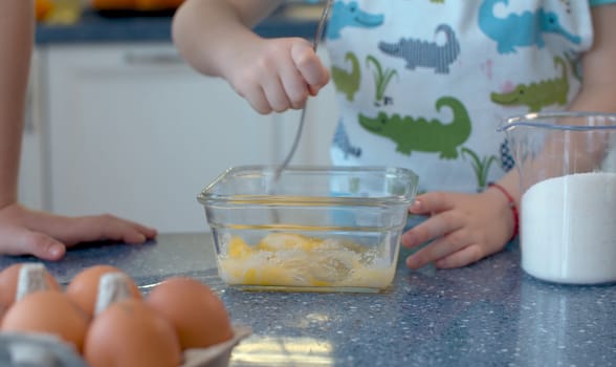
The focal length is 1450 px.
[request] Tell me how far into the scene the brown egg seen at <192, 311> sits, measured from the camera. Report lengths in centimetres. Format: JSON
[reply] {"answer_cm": 80.6}
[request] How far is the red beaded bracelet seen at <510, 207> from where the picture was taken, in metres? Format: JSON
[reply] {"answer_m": 1.170}
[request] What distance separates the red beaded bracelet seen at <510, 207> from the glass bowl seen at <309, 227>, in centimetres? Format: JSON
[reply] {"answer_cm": 23.2}
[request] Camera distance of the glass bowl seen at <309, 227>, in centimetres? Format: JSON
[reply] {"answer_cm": 100.5}
